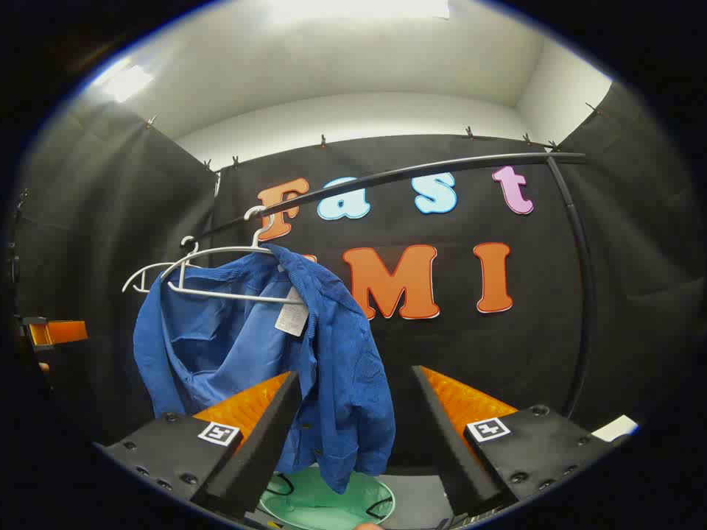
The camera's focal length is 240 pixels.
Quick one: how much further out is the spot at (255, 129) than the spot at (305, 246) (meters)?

0.563 meters.

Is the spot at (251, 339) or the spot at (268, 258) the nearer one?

The spot at (251, 339).

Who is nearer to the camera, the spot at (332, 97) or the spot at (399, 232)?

The spot at (399, 232).

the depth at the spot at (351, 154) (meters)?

1.118 meters.

